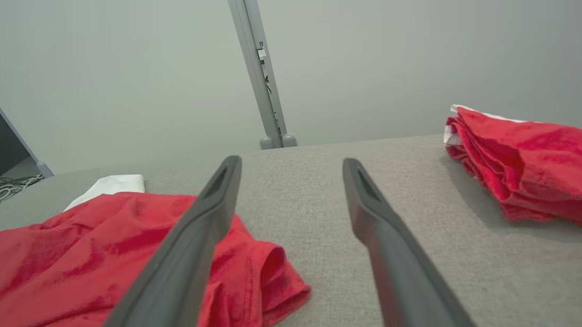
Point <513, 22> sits 19.6 inches from the camera.
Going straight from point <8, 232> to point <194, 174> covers 8.8 inches.
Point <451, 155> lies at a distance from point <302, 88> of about 17.3 inches.
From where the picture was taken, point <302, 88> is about 26.5 inches away.
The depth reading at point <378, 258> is 2.8 inches.
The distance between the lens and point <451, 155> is 12.4 inches.
